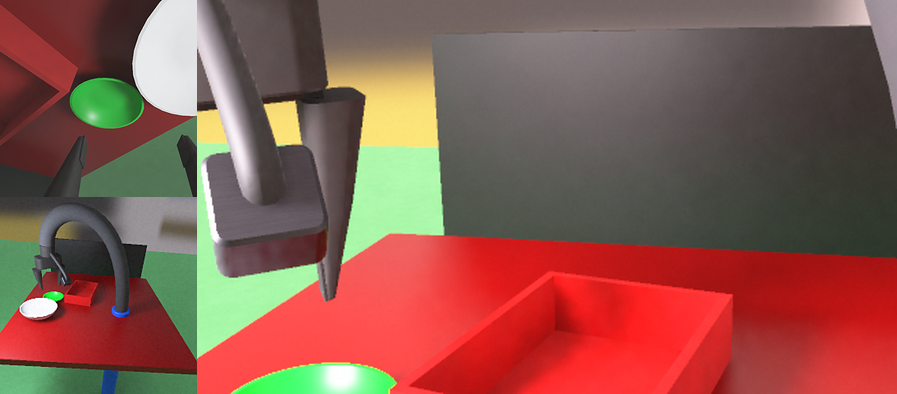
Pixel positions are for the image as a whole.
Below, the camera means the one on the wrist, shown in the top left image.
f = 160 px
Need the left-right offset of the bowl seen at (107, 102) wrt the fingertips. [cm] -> Left: 3.1 centimetres
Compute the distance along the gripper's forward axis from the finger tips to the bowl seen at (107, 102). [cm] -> 10.0 centimetres
